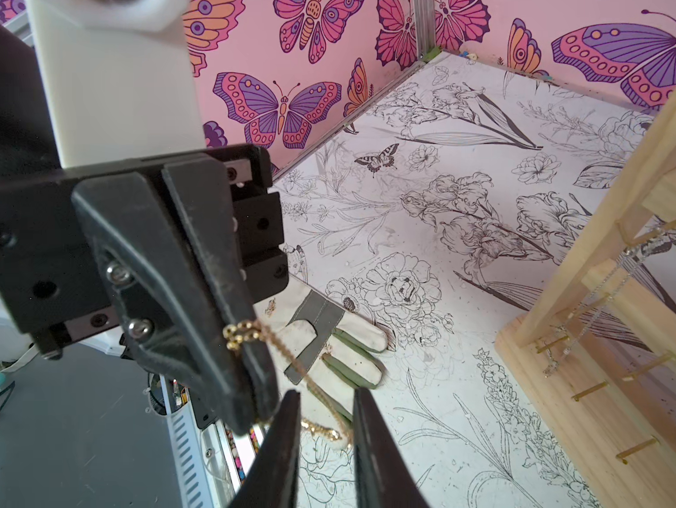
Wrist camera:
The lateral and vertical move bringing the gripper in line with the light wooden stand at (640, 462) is 28.2 cm right and 20.3 cm down.
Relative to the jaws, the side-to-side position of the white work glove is 2.2 cm right.
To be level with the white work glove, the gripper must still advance 22.5 cm.
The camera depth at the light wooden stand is 27.0 cm.
